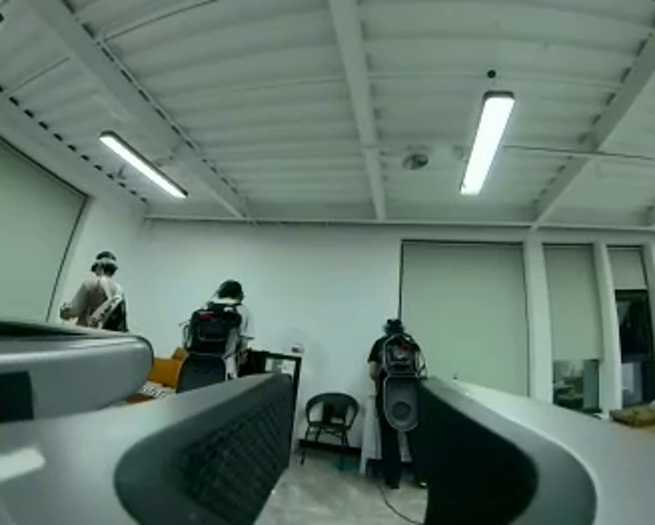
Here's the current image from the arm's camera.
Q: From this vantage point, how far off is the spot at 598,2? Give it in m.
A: The camera is 0.908 meters from the spot at 598,2.
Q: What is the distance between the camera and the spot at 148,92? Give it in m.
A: Looks like 2.246 meters.
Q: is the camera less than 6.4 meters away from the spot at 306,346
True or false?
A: True
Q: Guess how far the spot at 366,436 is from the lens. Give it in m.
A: Its depth is about 2.706 meters.
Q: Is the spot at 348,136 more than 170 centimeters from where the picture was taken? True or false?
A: True
